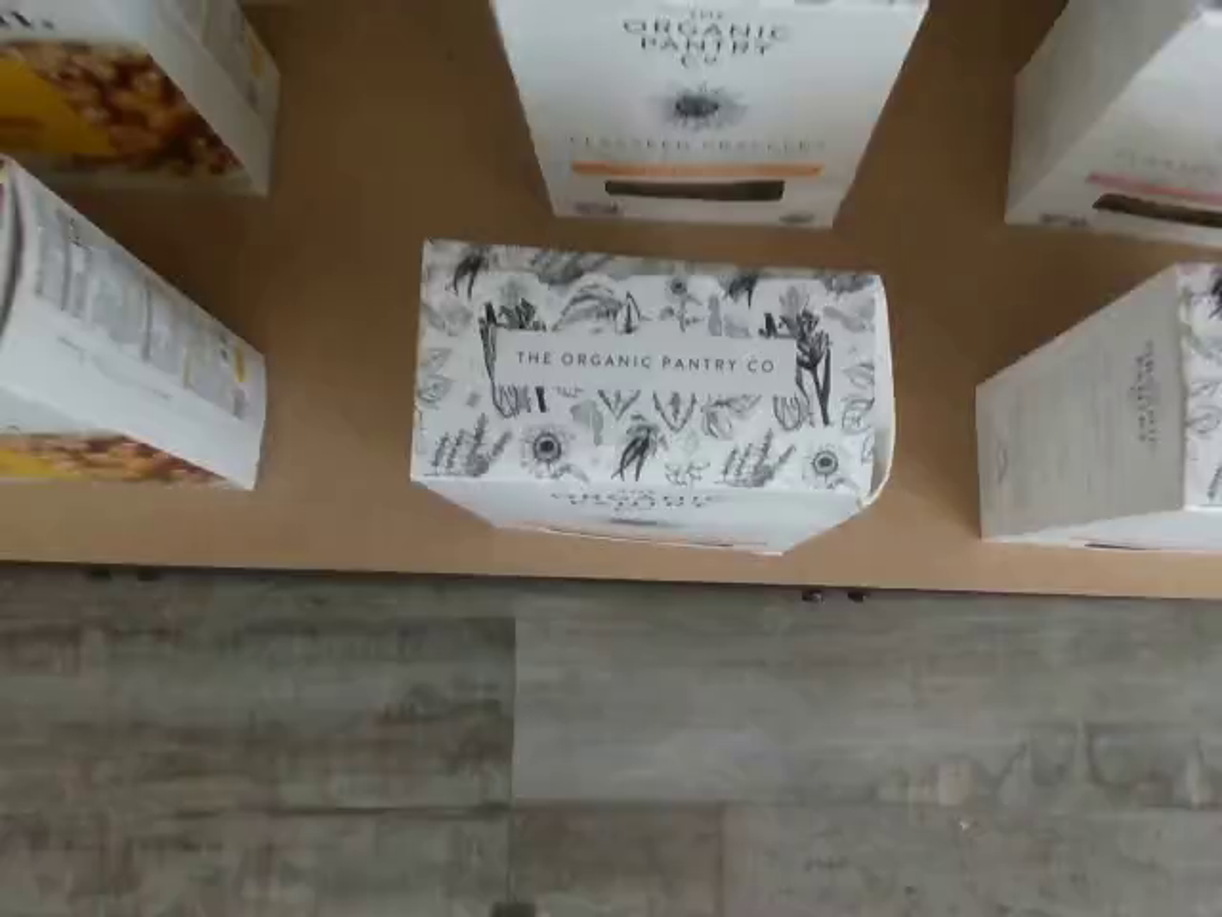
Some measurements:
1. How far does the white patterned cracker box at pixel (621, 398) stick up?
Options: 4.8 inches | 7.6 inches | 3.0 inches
7.6 inches
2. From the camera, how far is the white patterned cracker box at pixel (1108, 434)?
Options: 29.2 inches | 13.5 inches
13.5 inches
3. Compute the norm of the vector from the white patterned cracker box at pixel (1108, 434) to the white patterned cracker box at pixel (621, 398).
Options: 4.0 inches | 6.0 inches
6.0 inches
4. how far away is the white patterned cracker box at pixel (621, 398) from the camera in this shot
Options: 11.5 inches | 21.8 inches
11.5 inches
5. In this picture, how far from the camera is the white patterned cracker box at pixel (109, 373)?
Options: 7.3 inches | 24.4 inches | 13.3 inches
13.3 inches
